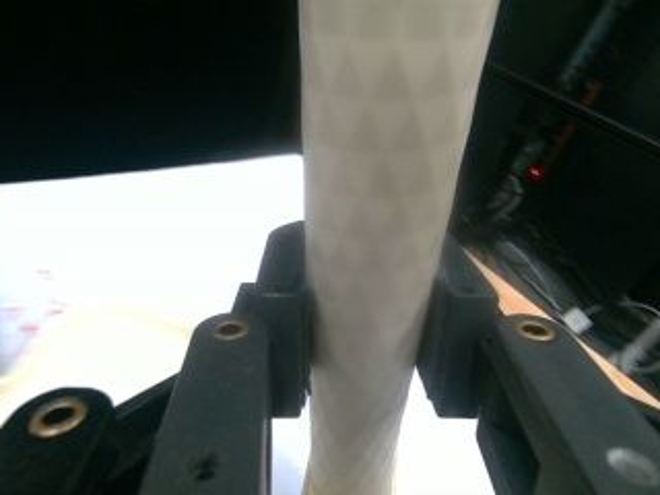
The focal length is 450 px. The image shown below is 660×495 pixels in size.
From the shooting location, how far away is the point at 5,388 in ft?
0.777

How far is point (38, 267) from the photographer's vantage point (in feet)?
1.016

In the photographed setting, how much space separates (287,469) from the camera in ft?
0.810

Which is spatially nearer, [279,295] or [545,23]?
[279,295]

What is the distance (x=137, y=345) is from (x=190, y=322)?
0.127 ft

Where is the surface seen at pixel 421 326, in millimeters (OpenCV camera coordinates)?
(17, 15, 84)

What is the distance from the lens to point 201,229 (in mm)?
393

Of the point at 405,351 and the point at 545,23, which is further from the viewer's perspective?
the point at 545,23

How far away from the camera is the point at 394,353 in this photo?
83mm

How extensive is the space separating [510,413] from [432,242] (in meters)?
0.029

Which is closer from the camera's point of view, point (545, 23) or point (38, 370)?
point (38, 370)

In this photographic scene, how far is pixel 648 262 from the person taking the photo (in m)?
1.482

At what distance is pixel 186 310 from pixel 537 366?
287 millimetres

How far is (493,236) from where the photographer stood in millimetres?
1887

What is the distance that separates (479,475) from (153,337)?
0.737 ft

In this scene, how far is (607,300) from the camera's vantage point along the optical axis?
1.622 metres

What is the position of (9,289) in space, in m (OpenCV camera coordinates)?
(-0.210, 0.028, 0.288)
